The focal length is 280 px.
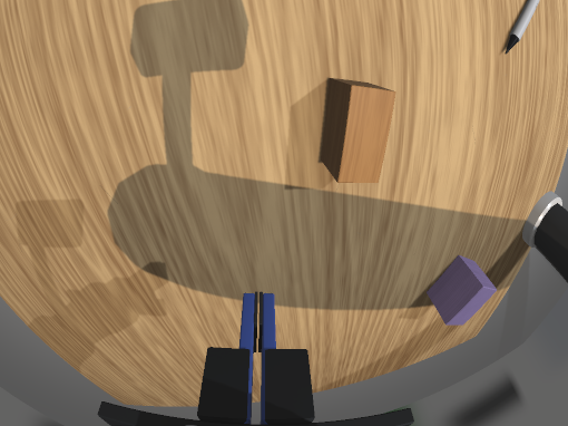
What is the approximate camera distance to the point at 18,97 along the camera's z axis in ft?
0.393

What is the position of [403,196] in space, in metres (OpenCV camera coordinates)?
(0.106, -0.014, 0.227)

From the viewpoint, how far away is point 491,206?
25.9 cm

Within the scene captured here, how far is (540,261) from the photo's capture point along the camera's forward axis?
1.695 metres

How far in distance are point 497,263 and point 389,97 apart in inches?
14.15

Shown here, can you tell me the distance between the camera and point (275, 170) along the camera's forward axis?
0.194 m

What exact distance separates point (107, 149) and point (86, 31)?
0.086 meters

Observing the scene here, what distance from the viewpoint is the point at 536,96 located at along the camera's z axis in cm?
19.0

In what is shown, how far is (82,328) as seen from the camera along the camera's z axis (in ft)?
0.864

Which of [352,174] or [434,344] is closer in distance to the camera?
[352,174]

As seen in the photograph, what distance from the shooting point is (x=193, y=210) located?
20.0 centimetres

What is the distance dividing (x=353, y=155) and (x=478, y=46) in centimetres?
16.0

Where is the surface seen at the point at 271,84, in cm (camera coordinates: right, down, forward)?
(-0.7, -8.1, 16.1)

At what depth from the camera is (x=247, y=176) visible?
193 millimetres

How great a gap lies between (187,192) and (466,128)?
0.787ft

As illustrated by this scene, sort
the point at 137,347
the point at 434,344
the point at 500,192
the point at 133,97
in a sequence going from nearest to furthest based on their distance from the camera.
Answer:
the point at 133,97 → the point at 500,192 → the point at 137,347 → the point at 434,344

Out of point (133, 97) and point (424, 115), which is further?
point (424, 115)
